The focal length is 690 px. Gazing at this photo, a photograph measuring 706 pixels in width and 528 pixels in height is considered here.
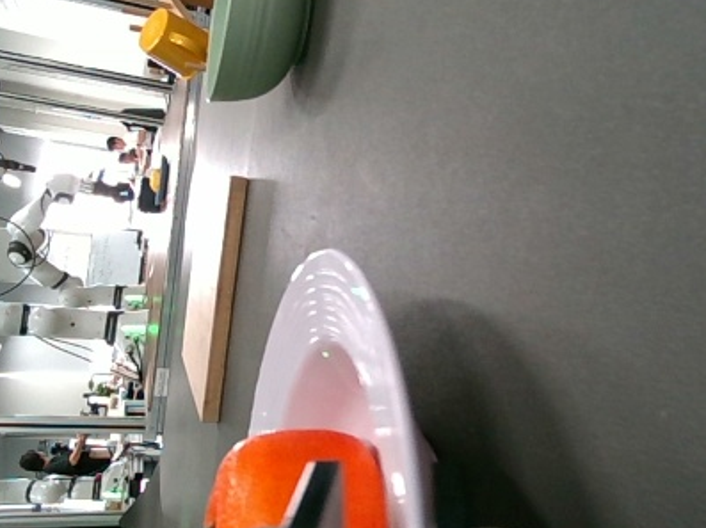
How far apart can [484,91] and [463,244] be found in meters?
0.05

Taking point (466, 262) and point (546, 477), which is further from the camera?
point (466, 262)

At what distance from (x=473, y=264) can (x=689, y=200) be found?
3.42 inches

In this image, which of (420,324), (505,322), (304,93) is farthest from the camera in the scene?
(304,93)

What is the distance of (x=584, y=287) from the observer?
0.15 meters

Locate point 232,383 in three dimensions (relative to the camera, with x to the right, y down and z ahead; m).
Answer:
(-0.104, 0.104, 0.613)

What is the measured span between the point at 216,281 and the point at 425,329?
466mm

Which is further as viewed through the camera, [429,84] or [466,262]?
[429,84]

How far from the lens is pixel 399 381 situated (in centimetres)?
16.6

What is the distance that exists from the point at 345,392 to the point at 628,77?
0.502 ft

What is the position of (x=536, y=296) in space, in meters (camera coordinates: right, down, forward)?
(0.047, 0.008, 0.174)

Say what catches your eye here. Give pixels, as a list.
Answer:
- orange [271,518]
- plate [345,370]

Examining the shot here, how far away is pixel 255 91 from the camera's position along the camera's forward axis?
1.610 feet

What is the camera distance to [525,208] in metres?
0.18

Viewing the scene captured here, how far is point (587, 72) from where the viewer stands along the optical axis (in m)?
0.16

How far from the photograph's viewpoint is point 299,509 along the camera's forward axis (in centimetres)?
14.0

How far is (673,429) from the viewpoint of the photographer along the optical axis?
0.406 feet

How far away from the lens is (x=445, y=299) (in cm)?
22.5
